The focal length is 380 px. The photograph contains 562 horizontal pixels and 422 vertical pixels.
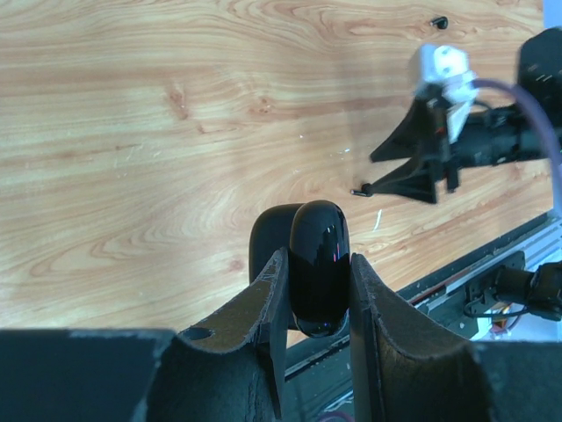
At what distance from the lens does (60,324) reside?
33.1cm

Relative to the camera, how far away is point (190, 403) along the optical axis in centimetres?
4.3

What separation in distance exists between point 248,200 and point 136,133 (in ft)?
0.406

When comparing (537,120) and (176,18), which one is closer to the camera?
(537,120)

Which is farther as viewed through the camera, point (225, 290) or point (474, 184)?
point (474, 184)

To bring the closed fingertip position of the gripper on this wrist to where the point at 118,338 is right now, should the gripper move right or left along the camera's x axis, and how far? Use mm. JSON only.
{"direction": "left", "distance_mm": 30}

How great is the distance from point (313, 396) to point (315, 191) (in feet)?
0.835

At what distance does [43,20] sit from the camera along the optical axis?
317mm

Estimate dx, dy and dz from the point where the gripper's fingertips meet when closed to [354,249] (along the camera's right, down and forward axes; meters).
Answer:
(0.081, 0.031, 0.342)

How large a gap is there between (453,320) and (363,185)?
0.305 m

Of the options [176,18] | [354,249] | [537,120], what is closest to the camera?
[537,120]

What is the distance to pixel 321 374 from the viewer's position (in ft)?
1.546

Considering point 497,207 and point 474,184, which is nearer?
point 474,184

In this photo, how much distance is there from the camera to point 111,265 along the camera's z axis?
34.8cm

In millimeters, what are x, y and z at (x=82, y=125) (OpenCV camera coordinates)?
(-163, -71, 333)

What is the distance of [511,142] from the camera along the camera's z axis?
341 mm

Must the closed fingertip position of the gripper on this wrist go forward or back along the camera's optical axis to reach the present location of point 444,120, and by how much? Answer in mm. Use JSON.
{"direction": "forward", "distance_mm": 186}

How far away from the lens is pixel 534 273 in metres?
0.610

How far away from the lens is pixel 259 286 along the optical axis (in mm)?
108

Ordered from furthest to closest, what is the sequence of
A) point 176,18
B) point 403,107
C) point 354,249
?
point 403,107, point 354,249, point 176,18

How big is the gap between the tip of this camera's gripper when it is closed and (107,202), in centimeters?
25.7

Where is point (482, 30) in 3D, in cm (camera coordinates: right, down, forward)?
(34.6, -31.1, 61.6)

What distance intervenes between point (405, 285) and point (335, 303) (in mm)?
450

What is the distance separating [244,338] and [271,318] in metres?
0.015

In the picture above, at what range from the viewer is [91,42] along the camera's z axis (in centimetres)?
33.3

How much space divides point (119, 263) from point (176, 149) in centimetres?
11.4

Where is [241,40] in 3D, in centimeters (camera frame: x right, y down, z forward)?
(-3.9, -17.5, 39.9)
